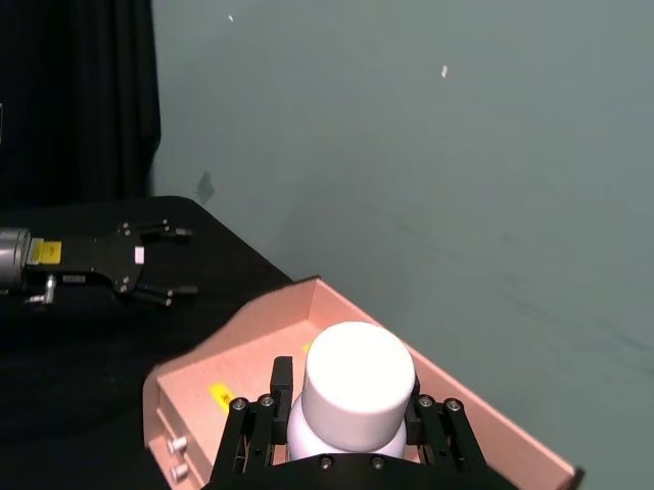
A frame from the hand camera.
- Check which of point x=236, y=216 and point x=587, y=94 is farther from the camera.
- point x=236, y=216
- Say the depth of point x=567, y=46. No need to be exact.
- roughly 35 cm
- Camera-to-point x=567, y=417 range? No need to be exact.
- roughly 40 cm
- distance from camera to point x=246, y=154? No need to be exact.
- roughly 73 cm
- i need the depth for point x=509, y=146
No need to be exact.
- roughly 40 cm
